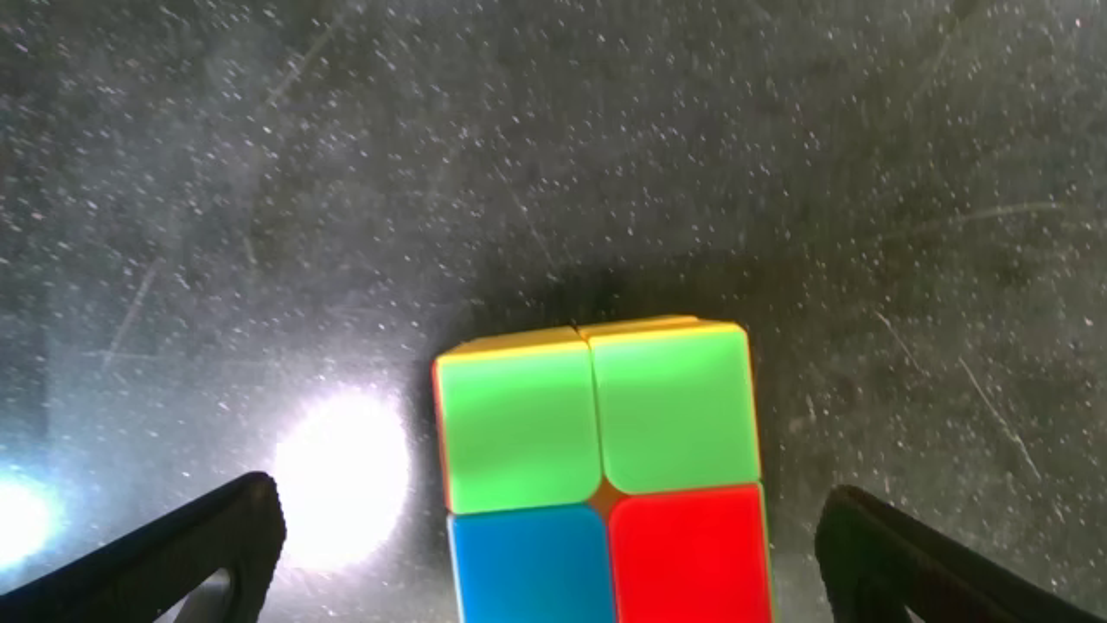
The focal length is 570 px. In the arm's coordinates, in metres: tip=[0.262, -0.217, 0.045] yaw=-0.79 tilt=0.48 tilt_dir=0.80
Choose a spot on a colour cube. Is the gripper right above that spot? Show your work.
Colour cube: at (597, 466)
Spot straight below the gripper: (552, 490)
Gap right in the picture ≈ 0.007 m
Gap up in the picture ≈ 0.007 m
Picture right, in the arm's axes = (cos(yaw), sin(yaw)) = (cos(-0.79), sin(-0.79)) = (0.704, -0.710)
Picture up, in the arm's axes = (-sin(yaw), cos(yaw)) = (0.710, 0.704)
Move = gap right * picture right + gap up * picture up = 0.007 * (0.704, -0.710) + 0.007 * (0.710, 0.704) = (0.010, 0.000) m
New position = tip + move = (0.262, -0.217) + (0.010, 0.000) = (0.272, -0.217) m
Length of the move = sqrt(0.010^2 + 0.000^2) = 0.010 m
Lined up (within 0.02 m)? 0.010 < 0.02, so yes
